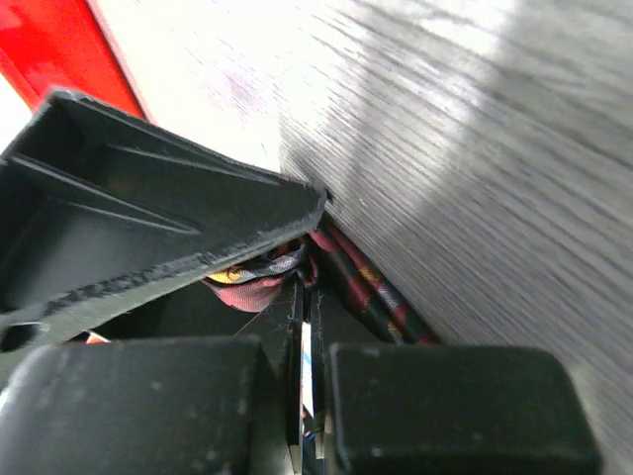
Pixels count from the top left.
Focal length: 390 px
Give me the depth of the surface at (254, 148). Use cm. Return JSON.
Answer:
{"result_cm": 15.1}
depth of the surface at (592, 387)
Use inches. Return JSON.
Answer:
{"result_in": 2.7}
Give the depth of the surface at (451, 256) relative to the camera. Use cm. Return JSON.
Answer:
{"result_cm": 8.1}
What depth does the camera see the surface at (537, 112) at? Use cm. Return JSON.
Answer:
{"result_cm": 4.8}
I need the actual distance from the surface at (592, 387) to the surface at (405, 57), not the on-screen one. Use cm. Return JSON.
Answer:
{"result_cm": 6.5}
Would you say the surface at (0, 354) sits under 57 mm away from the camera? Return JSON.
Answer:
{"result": false}
